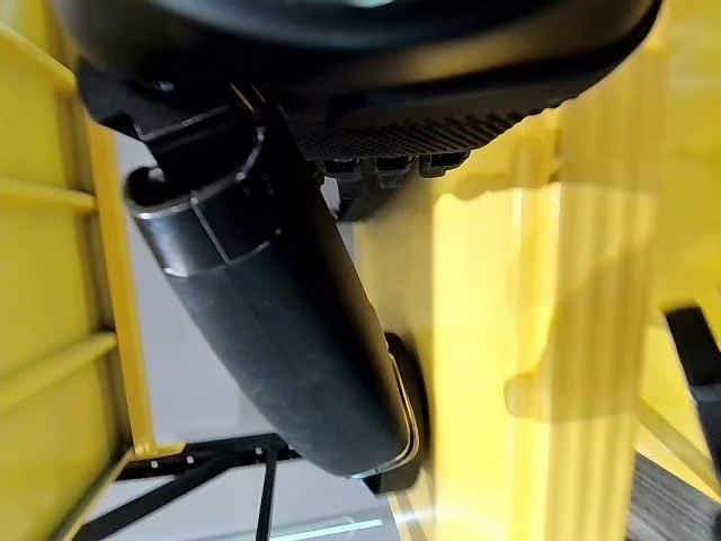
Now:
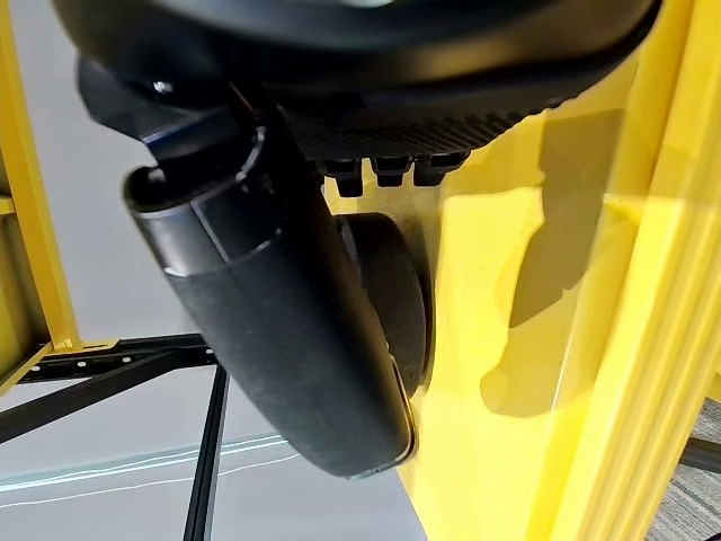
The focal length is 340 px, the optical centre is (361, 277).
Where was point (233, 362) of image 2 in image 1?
on the gripper
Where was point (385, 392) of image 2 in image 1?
on the gripper
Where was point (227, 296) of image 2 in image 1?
on the gripper
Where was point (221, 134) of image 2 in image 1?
on the gripper
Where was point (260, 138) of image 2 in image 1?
on the gripper
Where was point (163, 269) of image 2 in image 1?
on the gripper
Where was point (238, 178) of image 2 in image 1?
on the gripper
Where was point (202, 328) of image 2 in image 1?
on the gripper
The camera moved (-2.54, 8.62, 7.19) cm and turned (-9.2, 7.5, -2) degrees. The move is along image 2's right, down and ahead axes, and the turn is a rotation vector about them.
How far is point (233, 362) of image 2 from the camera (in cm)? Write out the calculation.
Match in image 1: it moves with the camera, so can't triangulate
Depth by eye ≈ 6.0 cm
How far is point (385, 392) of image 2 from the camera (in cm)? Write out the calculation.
Match in image 1: it moves with the camera, so can't triangulate
Depth by eye ≈ 7.1 cm
